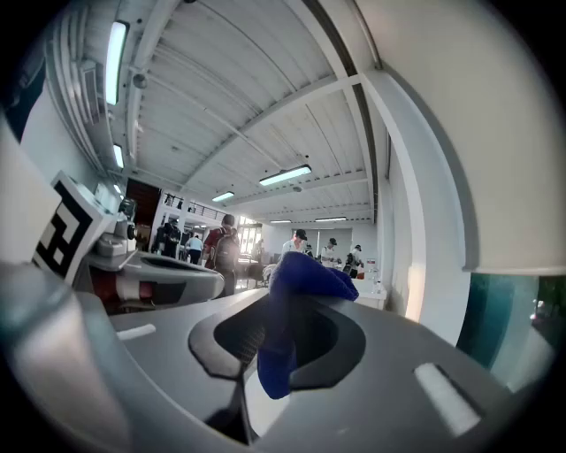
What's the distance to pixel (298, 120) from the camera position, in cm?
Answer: roughly 159.4 cm
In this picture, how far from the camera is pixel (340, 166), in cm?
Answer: roughly 245.1 cm
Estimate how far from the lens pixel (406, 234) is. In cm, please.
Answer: roughly 114.3 cm
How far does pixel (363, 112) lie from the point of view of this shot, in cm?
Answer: roughly 119.3 cm
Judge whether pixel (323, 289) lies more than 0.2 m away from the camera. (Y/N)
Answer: N
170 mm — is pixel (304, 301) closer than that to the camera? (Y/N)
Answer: Y
